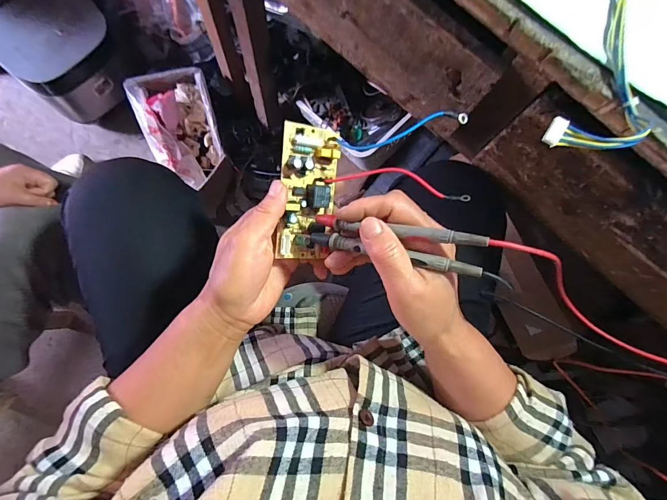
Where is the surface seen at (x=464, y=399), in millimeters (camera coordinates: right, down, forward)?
(112, 128, 301)

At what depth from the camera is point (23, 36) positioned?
811mm

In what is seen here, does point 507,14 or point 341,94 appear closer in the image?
point 507,14

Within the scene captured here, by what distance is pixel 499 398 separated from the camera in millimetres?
291

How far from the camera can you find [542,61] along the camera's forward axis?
0.254 meters

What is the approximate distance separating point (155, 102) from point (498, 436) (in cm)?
96.5

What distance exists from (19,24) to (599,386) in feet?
4.996

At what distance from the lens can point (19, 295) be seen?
21.67 inches

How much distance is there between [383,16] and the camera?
0.356 m

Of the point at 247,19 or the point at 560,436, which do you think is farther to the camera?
the point at 247,19

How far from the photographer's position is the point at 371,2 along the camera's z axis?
0.351 meters

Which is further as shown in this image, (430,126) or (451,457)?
(430,126)

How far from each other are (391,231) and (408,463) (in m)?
0.159

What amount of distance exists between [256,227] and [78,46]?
91.6 cm

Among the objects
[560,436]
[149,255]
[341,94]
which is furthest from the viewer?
[341,94]

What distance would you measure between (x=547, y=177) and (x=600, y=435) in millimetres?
497

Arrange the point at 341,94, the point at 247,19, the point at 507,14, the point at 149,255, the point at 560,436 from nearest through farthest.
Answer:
the point at 507,14, the point at 560,436, the point at 149,255, the point at 247,19, the point at 341,94

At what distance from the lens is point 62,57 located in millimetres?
818

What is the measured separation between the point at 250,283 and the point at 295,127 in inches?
5.16

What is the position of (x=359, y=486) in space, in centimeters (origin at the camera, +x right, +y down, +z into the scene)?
(1.7, 15.0, 22.2)

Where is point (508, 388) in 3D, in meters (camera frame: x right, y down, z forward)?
(0.147, 0.117, 0.296)

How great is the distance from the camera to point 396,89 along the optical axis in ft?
1.417

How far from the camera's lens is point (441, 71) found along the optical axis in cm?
36.0
